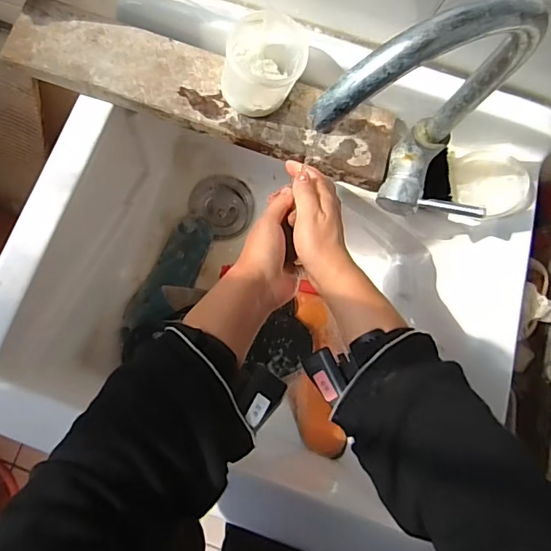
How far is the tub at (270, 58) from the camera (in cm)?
51.8
